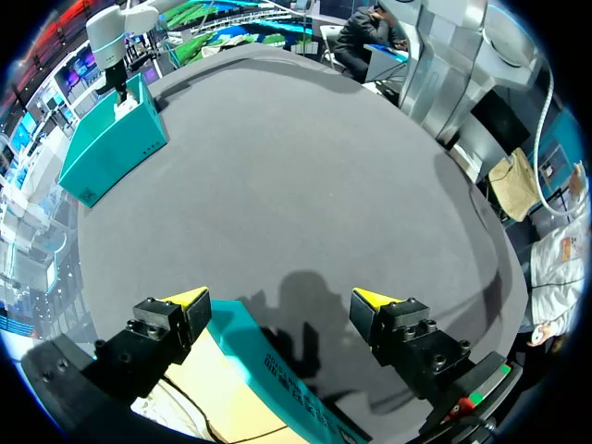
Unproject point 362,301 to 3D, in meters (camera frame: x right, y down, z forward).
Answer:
(0.039, 0.043, 0.095)

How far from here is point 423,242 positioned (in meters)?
0.294

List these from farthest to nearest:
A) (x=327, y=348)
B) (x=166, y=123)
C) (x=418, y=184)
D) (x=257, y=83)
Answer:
(x=257, y=83), (x=166, y=123), (x=418, y=184), (x=327, y=348)

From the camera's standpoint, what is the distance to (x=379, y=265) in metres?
0.281

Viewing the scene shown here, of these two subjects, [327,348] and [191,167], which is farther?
[191,167]

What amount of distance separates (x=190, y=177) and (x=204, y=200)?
71 mm

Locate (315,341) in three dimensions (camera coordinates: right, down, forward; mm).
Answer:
(36, 170, 238)

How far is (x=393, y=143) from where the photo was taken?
0.386 m

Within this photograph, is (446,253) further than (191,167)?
No

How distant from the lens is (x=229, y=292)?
0.871 ft

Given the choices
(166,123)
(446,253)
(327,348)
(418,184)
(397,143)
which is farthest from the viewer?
(166,123)

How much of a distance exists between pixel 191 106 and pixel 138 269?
1.516 ft

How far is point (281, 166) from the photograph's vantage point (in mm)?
353

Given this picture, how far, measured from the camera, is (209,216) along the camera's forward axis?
31.3cm

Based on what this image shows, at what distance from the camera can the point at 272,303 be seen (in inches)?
10.25

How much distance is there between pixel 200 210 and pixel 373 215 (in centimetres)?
29.9

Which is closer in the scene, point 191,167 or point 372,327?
point 372,327

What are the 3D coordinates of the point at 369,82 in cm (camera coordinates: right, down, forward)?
(47.7, -83.3, 88.7)

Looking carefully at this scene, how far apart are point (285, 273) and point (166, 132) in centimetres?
46.6

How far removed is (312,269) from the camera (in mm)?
280

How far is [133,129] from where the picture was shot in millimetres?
290

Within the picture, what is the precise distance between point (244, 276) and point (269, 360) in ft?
0.434

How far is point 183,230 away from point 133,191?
0.196 m
